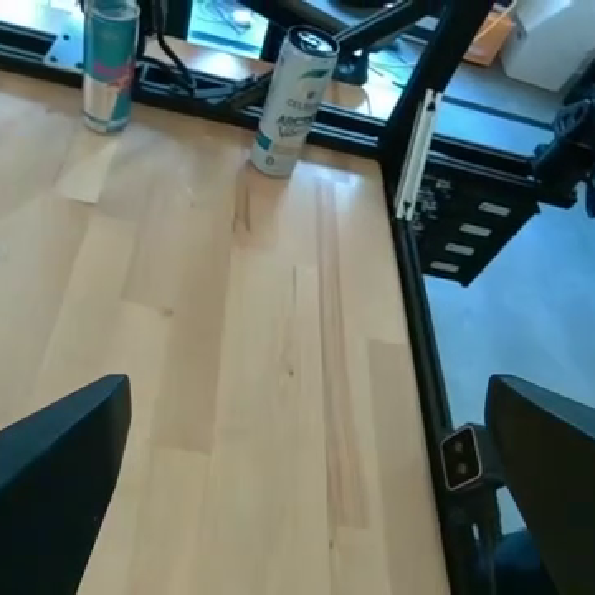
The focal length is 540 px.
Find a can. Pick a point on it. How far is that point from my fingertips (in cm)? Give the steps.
Where the fingertips would meet: at (304, 396), depth ≈ 11.0 cm
Can: at (306, 60), depth ≈ 52.3 cm
Forward = object depth − fingertip depth = 52.3 − 11.0 = 41.3 cm
Right of the fingertips ≈ 4.1 cm
Down from the fingertips ≈ -25.7 cm
Straight-line distance = √(forward² + right² + down²) = √(41.3² + 4.1² + (-25.7)²) = 48.8 cm
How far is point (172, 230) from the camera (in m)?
0.54
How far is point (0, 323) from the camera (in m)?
0.43
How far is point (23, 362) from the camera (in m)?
0.42
